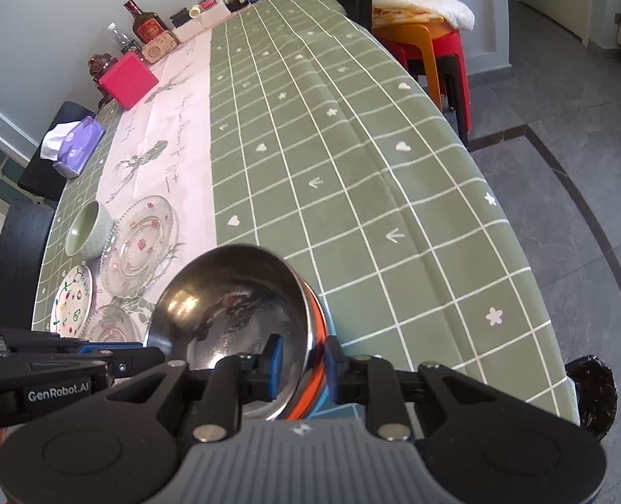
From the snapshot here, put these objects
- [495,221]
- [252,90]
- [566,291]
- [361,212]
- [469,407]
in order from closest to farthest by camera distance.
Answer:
1. [469,407]
2. [495,221]
3. [361,212]
4. [252,90]
5. [566,291]

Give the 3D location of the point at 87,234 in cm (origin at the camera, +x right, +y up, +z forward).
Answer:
(-36.7, 3.4, 42.3)

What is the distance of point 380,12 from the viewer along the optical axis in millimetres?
713

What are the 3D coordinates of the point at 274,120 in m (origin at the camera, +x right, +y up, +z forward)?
(-0.047, 0.177, 0.394)

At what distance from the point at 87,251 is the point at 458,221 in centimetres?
46.6

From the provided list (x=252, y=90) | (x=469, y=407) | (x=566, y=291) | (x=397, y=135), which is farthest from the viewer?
(x=566, y=291)

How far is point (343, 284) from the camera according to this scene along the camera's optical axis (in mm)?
261

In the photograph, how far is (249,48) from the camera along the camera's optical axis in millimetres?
554

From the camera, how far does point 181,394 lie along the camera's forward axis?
0.244 ft

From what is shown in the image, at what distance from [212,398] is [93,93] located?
51.68 inches

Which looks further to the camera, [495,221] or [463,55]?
[463,55]

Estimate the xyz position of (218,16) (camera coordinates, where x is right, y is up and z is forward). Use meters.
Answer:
(-0.282, 0.749, 0.751)

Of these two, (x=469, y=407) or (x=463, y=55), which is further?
(x=463, y=55)

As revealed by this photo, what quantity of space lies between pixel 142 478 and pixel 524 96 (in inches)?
66.89

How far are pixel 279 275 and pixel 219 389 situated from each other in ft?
0.34

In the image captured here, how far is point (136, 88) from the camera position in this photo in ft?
2.13

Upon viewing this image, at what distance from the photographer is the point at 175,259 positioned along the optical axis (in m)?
0.35

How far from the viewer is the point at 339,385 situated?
8.9 centimetres

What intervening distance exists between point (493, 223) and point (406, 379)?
0.20 metres

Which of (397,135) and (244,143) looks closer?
(397,135)

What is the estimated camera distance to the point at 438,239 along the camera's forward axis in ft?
0.81

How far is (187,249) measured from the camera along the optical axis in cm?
34.5

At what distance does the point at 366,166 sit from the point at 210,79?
439 millimetres
